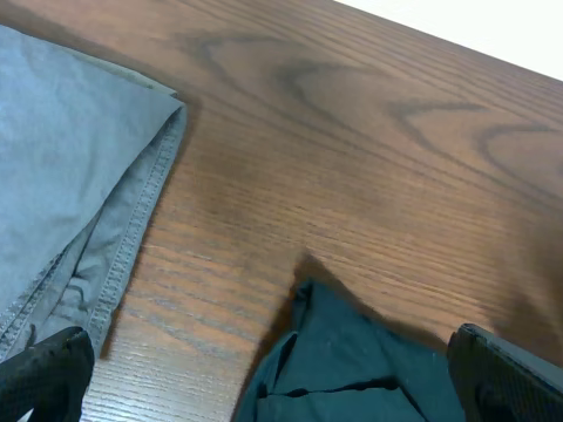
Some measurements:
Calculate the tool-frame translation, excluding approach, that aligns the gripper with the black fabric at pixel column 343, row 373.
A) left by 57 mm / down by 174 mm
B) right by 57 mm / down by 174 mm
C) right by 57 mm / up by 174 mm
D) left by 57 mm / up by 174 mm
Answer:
B)
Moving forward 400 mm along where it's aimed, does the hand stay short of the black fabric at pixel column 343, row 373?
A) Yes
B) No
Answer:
B)
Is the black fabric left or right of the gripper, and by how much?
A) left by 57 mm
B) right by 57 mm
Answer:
B)
